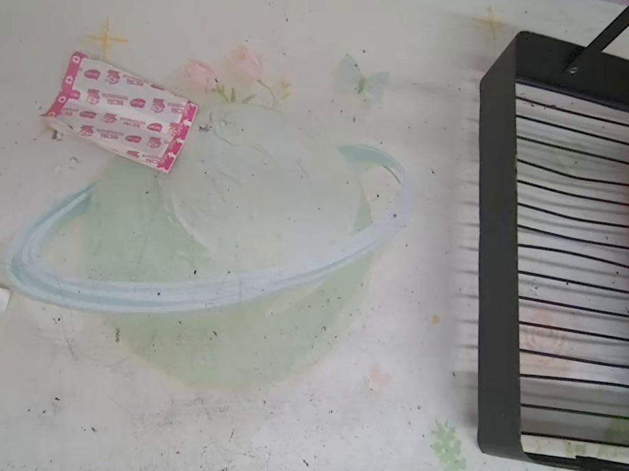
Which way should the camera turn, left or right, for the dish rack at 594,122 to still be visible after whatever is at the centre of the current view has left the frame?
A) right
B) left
A
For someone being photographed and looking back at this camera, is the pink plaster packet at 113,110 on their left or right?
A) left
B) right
B
